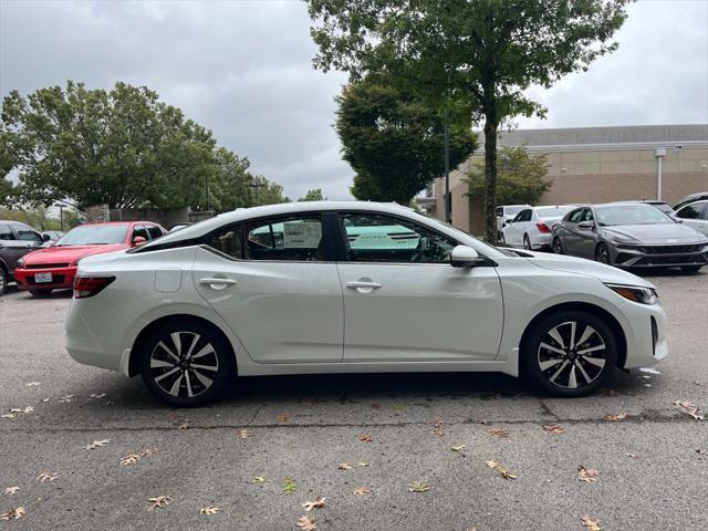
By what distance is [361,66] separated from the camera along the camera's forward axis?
15.6 metres

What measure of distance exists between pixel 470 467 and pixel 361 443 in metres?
0.76

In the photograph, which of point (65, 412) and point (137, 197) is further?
point (137, 197)

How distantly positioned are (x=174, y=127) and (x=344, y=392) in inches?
1377

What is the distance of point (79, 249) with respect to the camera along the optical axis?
38.4ft

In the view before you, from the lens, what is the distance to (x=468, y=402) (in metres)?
4.50

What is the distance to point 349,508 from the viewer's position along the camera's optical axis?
297 cm

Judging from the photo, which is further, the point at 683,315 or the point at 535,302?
the point at 683,315

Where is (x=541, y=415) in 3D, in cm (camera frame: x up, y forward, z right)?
(-110, 416, 138)

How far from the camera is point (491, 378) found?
201 inches

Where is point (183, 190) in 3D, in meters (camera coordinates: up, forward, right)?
(4.91, 37.16, -11.24)

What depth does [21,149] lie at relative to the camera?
3241cm

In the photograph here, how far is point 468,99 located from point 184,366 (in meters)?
13.1

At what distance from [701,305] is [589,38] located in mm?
8496

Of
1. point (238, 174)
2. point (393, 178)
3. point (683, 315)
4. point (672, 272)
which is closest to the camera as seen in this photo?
point (683, 315)

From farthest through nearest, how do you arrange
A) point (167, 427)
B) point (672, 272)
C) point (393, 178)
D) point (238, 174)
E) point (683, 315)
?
point (238, 174) > point (393, 178) > point (672, 272) > point (683, 315) > point (167, 427)

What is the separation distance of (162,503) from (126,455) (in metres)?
0.77

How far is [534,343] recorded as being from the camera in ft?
14.4

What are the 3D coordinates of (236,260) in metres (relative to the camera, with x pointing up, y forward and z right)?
(0.04, 4.42, -0.92)

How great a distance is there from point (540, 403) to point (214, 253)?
281 centimetres

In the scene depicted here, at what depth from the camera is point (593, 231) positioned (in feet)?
39.8

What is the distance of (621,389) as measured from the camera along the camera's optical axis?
4.70 metres
